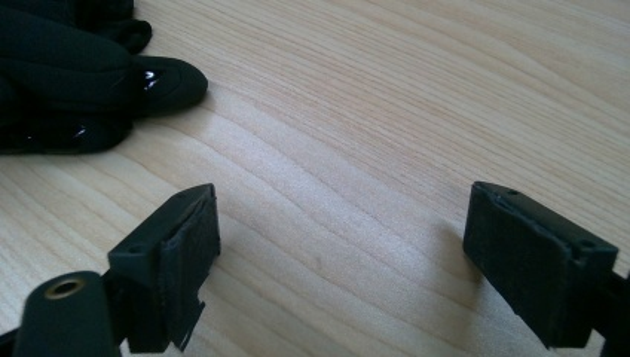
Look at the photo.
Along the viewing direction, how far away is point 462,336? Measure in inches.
About 3.6 in
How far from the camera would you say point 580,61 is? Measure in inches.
About 5.8 in
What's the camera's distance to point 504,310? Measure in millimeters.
About 96 mm
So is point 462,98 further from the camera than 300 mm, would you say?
No
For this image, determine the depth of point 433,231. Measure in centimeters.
About 10.7 cm
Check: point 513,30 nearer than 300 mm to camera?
Yes
